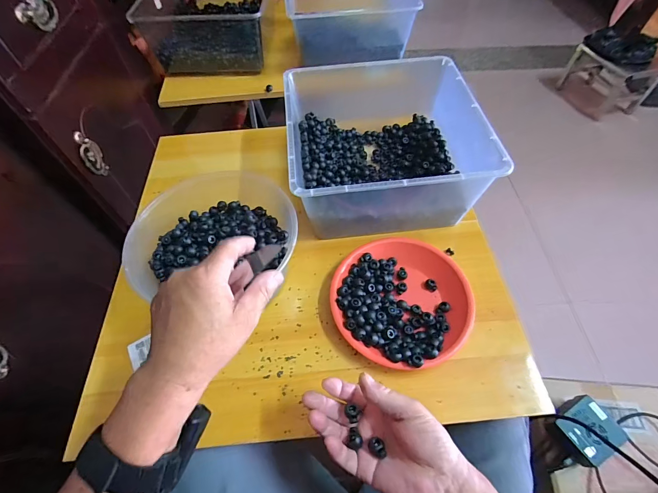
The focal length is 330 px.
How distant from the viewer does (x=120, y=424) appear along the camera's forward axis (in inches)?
9.80

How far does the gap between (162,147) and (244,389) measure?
0.51 metres

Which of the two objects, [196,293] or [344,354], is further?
[344,354]

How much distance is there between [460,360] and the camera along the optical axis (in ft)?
1.45

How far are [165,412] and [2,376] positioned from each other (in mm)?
396

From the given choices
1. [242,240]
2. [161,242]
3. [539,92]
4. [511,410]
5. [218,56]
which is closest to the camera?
[242,240]

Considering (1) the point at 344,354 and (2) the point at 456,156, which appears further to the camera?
(2) the point at 456,156

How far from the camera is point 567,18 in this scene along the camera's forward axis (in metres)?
1.61

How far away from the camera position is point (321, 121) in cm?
63.7

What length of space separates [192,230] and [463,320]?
0.41 m

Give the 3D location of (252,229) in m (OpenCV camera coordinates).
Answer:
(-0.115, -0.026, 0.503)

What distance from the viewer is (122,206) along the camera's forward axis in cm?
65.4

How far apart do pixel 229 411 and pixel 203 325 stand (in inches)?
8.68

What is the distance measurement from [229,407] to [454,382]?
0.29m

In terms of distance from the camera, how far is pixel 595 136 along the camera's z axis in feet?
4.25

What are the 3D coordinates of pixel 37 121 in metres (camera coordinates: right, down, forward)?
(-0.426, -0.182, 0.485)

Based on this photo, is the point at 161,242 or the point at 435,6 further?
the point at 435,6

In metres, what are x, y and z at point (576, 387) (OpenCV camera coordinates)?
(0.426, 0.242, 0.572)

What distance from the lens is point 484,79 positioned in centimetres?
137.3

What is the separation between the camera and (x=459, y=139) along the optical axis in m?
0.55

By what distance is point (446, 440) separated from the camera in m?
0.31

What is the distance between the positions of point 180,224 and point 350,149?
338 mm

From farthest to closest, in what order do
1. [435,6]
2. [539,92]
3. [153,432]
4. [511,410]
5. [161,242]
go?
[435,6] > [539,92] > [161,242] > [511,410] > [153,432]
